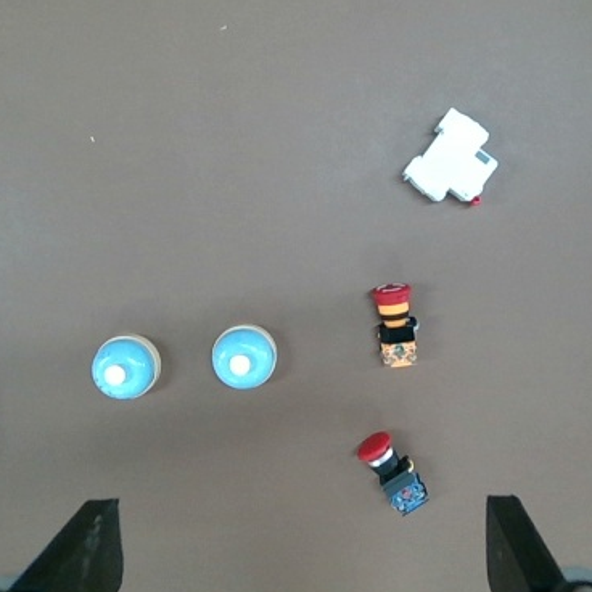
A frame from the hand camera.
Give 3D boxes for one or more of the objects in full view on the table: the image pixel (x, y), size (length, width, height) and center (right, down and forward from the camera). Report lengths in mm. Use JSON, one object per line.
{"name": "light blue round cup", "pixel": [126, 367], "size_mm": [57, 56, 49], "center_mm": [-161, 68, 623]}
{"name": "light blue round cup", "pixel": [243, 356], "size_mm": [57, 57, 42], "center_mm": [-48, 57, 614]}
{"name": "small toy figure", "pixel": [406, 493], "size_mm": [84, 36, 29], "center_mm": [98, 175, 623]}

